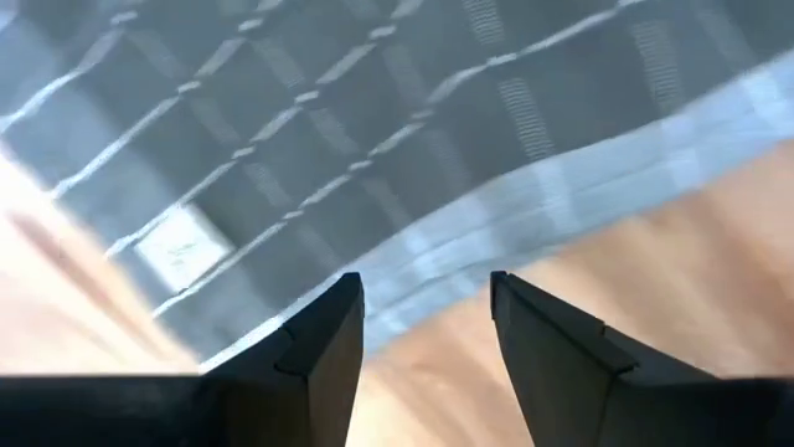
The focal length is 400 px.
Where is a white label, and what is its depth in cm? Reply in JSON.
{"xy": [182, 247], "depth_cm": 17.7}
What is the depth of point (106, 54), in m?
0.155
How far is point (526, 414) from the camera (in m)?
0.087
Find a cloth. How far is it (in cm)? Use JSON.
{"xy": [398, 138], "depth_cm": 14.6}
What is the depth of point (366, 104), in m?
0.144
